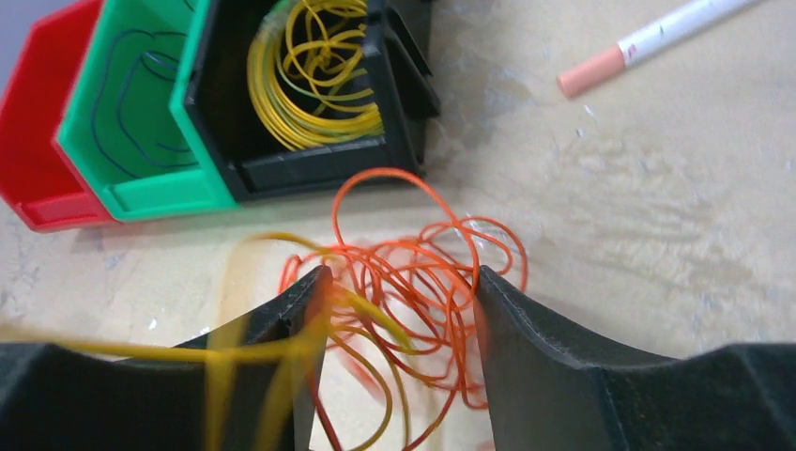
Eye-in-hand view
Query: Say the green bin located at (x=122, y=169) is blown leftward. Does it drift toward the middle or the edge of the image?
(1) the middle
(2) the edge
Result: 2
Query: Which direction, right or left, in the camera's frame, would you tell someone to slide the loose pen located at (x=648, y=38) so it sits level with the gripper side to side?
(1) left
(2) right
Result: 1
